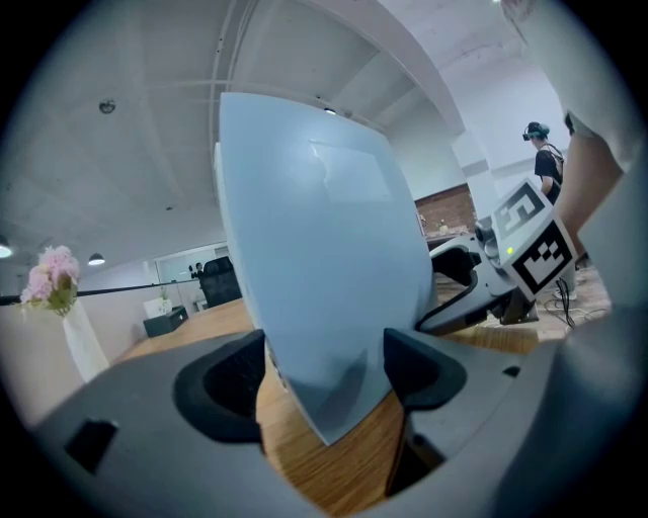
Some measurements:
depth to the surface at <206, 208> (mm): 4391
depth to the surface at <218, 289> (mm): 1433
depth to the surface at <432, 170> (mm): 2153
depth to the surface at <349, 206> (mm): 129
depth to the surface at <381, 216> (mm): 151
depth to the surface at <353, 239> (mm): 123
